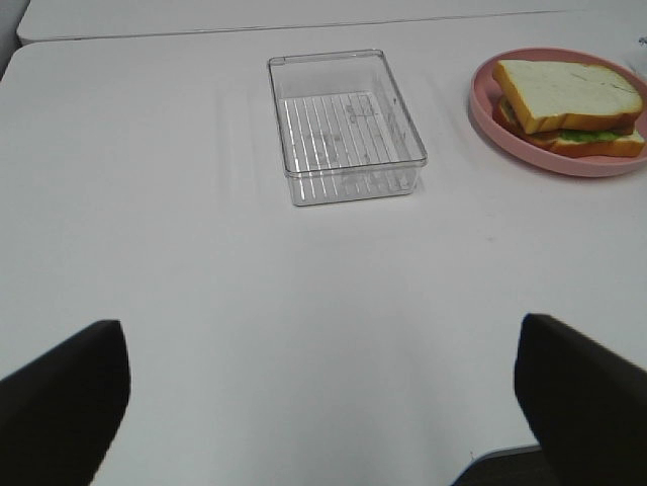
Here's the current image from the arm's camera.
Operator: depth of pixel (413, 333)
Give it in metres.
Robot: About 0.394 metres.
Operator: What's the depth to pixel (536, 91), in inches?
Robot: It's roughly 20.1 inches from the lens.
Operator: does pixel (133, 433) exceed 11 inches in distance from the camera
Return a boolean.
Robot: true
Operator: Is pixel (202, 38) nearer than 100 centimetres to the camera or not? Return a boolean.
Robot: true
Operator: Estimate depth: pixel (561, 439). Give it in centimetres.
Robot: Roughly 10.3 centimetres from the viewpoint.
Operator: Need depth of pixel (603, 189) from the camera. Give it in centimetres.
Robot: Around 50.2 centimetres.
